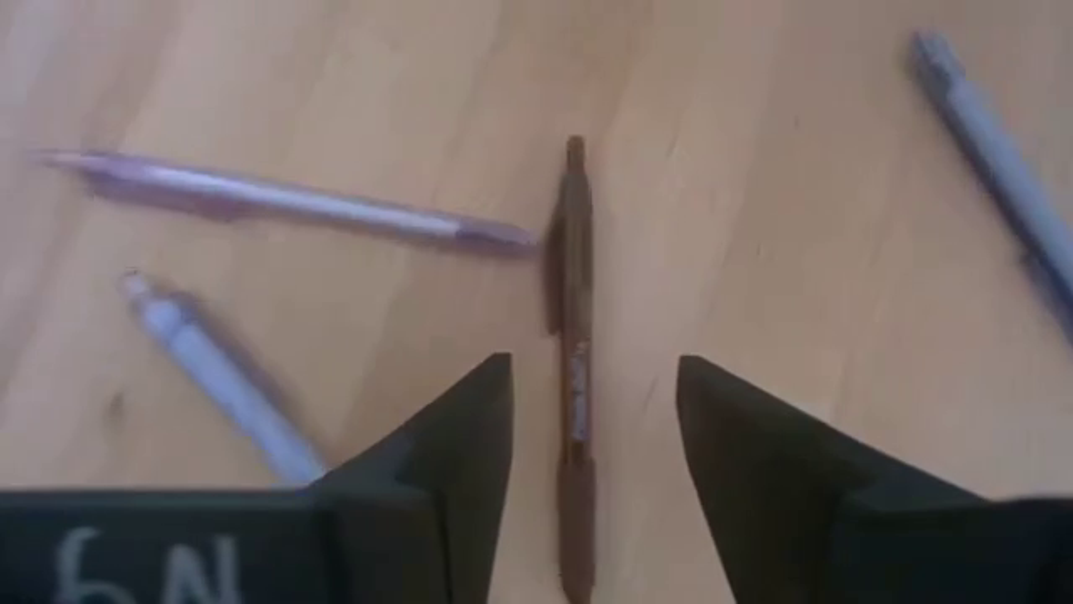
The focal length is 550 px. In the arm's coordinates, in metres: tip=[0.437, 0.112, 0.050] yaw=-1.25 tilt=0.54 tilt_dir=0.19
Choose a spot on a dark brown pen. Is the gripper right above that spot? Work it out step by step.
Dark brown pen: at (572, 225)
Where the gripper would land: (555, 395)
Error right in the picture ≈ 0.004 m
Error up in the picture ≈ 0.051 m
Picture right, in the arm's axes = (cos(yaw), sin(yaw)) = (cos(-1.25), sin(-1.25)) = (0.315, -0.949)
Picture up, in the arm's axes = (-sin(yaw), cos(yaw)) = (0.949, 0.315)
Move = error right · picture right + error up · picture up = 0.004 · (0.315, -0.949) + 0.051 · (0.949, 0.315) = (0.050, 0.012) m
Target = tip + move = (0.437, 0.112) + (0.050, 0.012) = (0.487, 0.124) m
Distance to move = √(0.050² + 0.012²) = 0.051 m
Lined up (within 0.02 m)? 0.051 ≥ 0.02, so no
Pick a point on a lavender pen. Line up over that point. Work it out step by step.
Lavender pen: at (131, 178)
Where the gripper would land: (555, 395)
Error right in the picture ≈ -0.128 m
Error up in the picture ≈ 0.062 m
Picture right, in the arm's axes = (cos(yaw), sin(yaw)) = (cos(-1.25), sin(-1.25)) = (0.315, -0.949)
Picture up, in the arm's axes = (-sin(yaw), cos(yaw)) = (0.949, 0.315)
Move = error right · picture right + error up · picture up = -0.128 · (0.315, -0.949) + 0.062 · (0.949, 0.315) = (0.019, 0.141) m
Target = tip + move = (0.437, 0.112) + (0.019, 0.141) = (0.456, 0.253) m
Distance to move = √(0.019² + 0.141²) = 0.142 m
Lined up before the move (within 0.02 m)? 0.142 ≥ 0.02, so no
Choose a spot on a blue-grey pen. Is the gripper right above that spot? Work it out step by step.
Blue-grey pen: at (1036, 223)
Where the gripper would land: (555, 395)
Error right in the picture ≈ 0.158 m
Error up in the picture ≈ 0.055 m
Picture right, in the arm's axes = (cos(yaw), sin(yaw)) = (cos(-1.25), sin(-1.25)) = (0.315, -0.949)
Picture up, in the arm's axes = (-sin(yaw), cos(yaw)) = (0.949, 0.315)
Move = error right · picture right + error up · picture up = 0.158 · (0.315, -0.949) + 0.055 · (0.949, 0.315) = (0.102, -0.133) m
Target = tip + move = (0.437, 0.112) + (0.102, -0.133) = (0.539, -0.021) m
Distance to move = √(0.102² + (-0.133)²) = 0.168 m
Lined up (within 0.02 m)? 0.168 ≥ 0.02, so no
